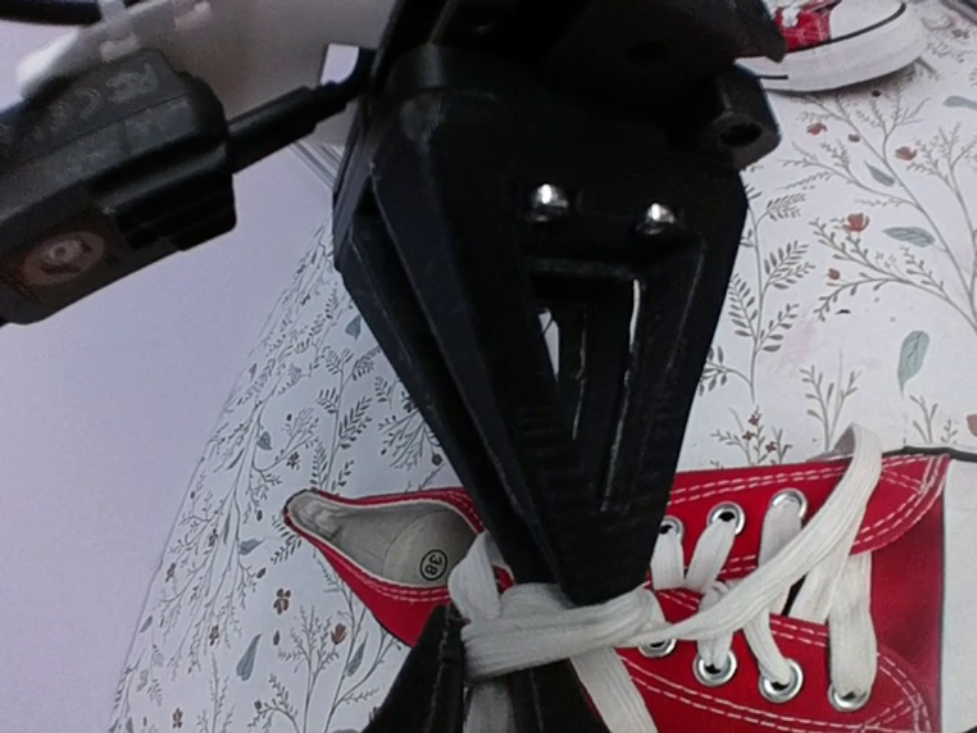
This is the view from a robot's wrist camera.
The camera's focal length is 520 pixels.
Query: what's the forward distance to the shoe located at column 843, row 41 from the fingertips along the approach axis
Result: About 18.9 cm
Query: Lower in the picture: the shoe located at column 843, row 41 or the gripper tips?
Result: The gripper tips
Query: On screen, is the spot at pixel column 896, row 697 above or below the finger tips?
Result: Below
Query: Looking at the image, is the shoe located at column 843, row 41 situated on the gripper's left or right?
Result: Right
